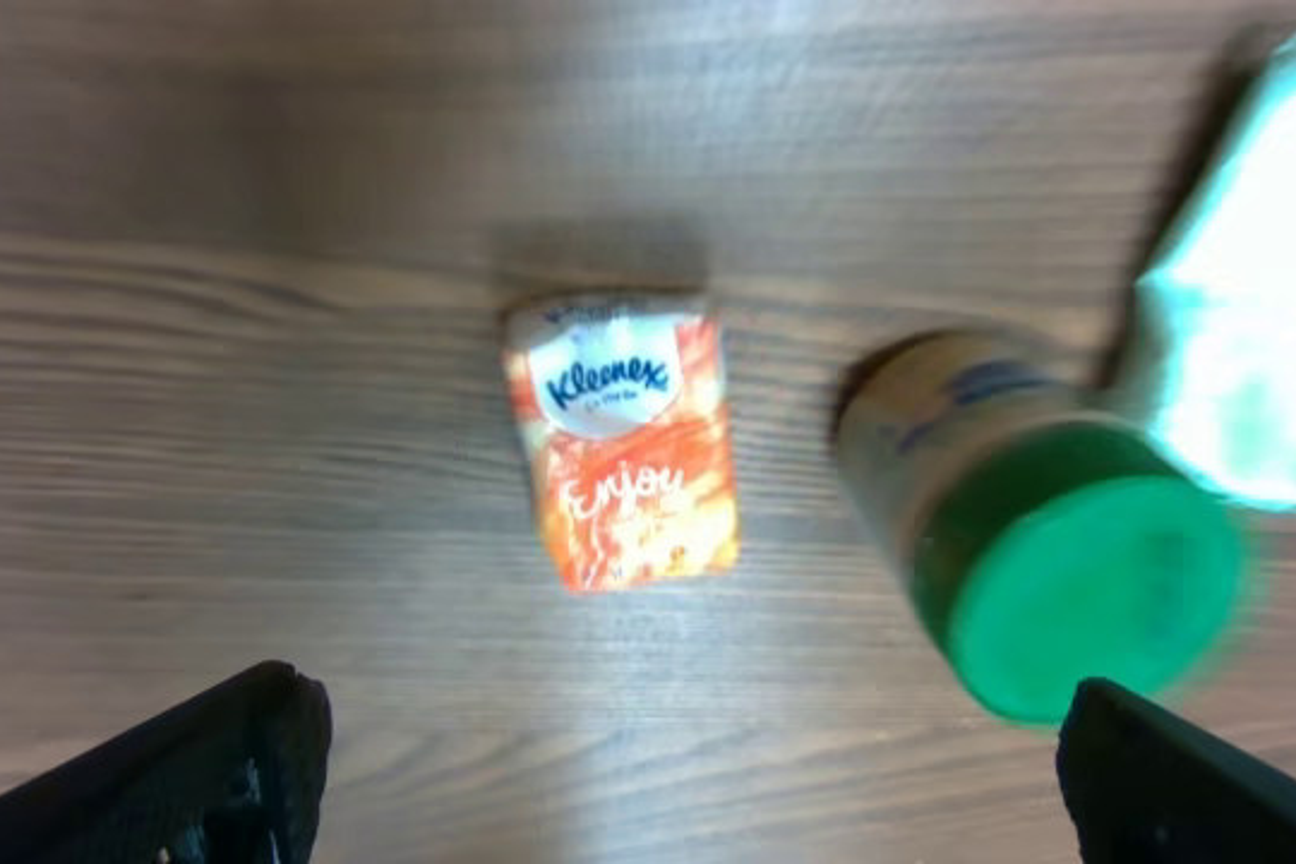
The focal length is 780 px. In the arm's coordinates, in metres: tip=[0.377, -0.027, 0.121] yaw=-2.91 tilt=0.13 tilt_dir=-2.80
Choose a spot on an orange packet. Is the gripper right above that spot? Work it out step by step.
Orange packet: at (613, 356)
Where the gripper would land: (628, 395)
Gap right in the picture ≈ -0.004 m
Gap up in the picture ≈ 0.011 m
Picture right, in the arm's axes = (cos(yaw), sin(yaw)) = (cos(-2.91), sin(-2.91)) = (-0.973, -0.230)
Picture up, in the arm's axes = (-sin(yaw), cos(yaw)) = (0.230, -0.973)
Move = gap right × picture right + gap up × picture up = -0.004 × (-0.973, -0.230) + 0.011 × (0.230, -0.973) = (0.006, -0.010) m
Target = tip + move = (0.377, -0.027) + (0.006, -0.010) = (0.383, -0.037) m
Distance to move = √(0.006² + (-0.010)²) = 0.012 m
Lined up (within 0.02 m)? 0.012 < 0.02, so yes
